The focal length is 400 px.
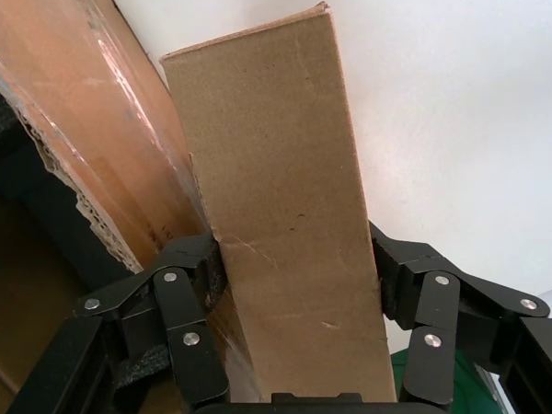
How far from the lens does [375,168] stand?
0.390 meters

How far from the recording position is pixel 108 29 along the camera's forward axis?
11.25 inches

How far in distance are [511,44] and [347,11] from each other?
0.143 m

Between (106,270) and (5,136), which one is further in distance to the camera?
(106,270)

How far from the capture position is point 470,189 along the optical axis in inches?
15.73

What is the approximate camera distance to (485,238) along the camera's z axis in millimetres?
422

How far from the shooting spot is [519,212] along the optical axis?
0.409 meters

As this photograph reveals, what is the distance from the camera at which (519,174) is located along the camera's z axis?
393mm

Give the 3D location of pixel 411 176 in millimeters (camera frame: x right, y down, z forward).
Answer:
(131, -30, 393)

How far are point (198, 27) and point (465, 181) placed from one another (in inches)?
11.31

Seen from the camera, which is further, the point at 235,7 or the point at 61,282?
the point at 61,282

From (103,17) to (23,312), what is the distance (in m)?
0.327

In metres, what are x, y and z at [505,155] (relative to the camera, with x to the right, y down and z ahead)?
(0.217, -0.048, 0.385)

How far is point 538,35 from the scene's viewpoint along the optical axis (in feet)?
1.124

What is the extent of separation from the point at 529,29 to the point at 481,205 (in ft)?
0.526

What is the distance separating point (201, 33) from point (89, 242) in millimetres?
266

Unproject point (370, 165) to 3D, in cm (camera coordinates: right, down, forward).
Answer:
(9.0, -4.0, 38.8)

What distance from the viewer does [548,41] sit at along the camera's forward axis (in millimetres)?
344

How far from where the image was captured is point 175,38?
343mm

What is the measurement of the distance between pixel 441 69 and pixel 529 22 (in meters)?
0.076
